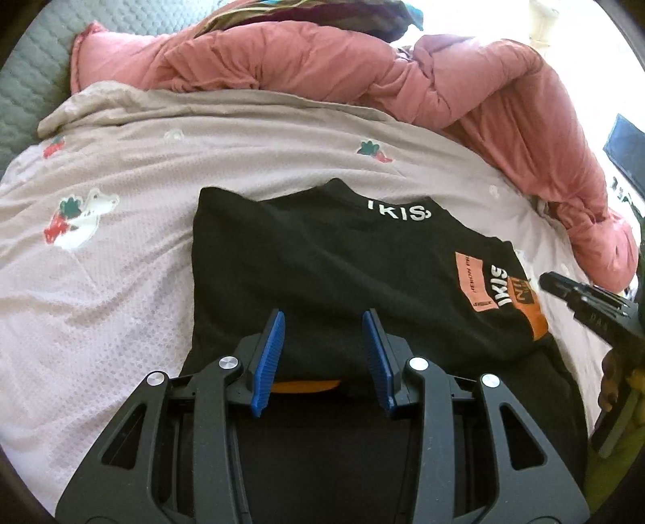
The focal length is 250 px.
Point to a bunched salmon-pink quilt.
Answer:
[484, 104]

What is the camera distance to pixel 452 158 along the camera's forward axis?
439 millimetres

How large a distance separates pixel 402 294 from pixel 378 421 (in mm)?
90

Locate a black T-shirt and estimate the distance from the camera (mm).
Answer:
(331,261), 174 mm

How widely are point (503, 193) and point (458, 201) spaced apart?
0.227 meters

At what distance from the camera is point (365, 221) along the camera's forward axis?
0.239m

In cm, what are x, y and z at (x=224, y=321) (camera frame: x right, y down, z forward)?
(-5.7, 3.7, 13.4)

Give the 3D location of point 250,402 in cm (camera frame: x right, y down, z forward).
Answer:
(-2.1, 4.3, 6.3)

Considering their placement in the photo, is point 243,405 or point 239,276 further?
point 239,276

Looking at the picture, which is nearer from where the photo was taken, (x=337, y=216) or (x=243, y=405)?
(x=243, y=405)

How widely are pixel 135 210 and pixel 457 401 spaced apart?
271 millimetres

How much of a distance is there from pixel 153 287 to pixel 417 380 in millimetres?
173

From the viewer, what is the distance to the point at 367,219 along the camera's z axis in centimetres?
24.2

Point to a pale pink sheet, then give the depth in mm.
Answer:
(121,281), 141 mm

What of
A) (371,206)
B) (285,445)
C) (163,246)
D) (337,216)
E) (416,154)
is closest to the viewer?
(285,445)

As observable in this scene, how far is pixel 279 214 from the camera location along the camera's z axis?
20.2 cm

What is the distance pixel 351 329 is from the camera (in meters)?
0.142

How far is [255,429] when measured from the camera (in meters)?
0.105

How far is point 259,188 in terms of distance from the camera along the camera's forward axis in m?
0.241

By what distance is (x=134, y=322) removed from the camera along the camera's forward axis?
12.7 centimetres
